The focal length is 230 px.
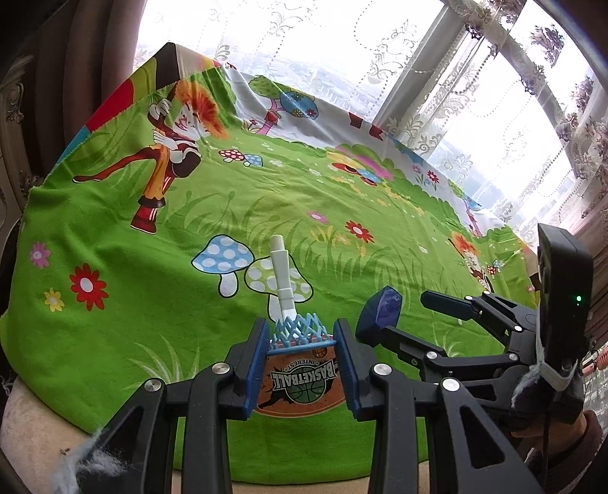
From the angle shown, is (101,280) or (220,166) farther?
(220,166)

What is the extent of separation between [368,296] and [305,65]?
0.521 m

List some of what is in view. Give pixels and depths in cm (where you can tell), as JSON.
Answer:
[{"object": "green cartoon cloth", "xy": [342, 236], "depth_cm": 26.6}, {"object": "toy basketball hoop", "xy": [300, 376]}, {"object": "block", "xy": [380, 315], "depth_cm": 17.8}]

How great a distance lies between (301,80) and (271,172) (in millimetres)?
338

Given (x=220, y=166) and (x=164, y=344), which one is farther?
(x=220, y=166)

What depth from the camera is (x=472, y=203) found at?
1.892 ft

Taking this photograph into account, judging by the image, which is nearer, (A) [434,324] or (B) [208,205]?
(B) [208,205]

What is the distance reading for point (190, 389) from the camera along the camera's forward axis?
64 mm

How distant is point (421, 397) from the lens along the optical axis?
63 millimetres

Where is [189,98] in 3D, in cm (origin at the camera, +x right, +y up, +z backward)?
(-15.4, 22.8, -24.0)

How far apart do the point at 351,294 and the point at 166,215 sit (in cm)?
18.9

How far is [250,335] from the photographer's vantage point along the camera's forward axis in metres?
0.102

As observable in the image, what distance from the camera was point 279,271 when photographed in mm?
152

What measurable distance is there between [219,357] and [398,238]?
0.282 meters

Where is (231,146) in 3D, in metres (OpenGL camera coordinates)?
(-0.100, 0.169, -0.303)

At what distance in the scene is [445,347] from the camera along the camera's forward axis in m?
0.222

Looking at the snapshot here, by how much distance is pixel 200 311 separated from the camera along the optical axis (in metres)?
0.151

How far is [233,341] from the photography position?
0.149m
